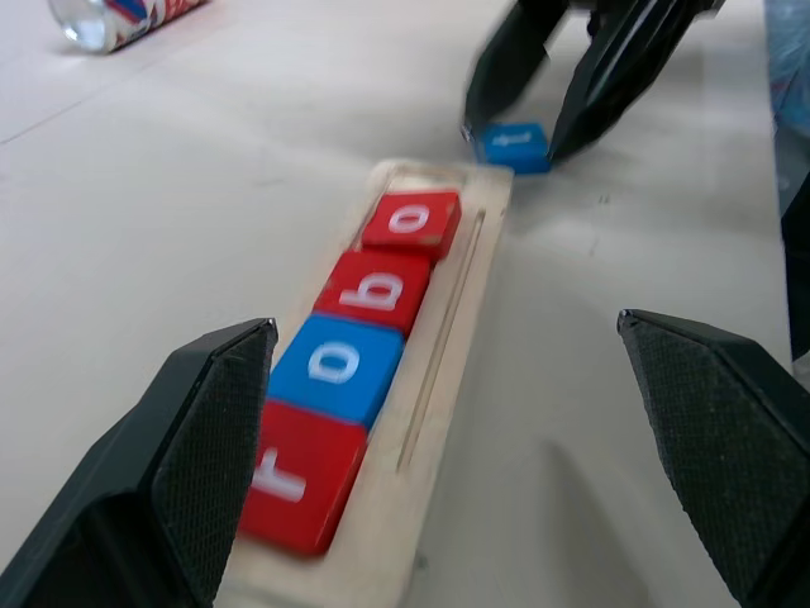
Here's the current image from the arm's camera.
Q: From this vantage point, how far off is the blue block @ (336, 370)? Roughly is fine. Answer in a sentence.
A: The blue block @ (336, 370) is at a depth of 14 cm.
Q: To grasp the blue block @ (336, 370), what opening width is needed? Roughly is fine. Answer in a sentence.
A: The physical width of the blue block @ (336, 370) comes out to 3 cm.
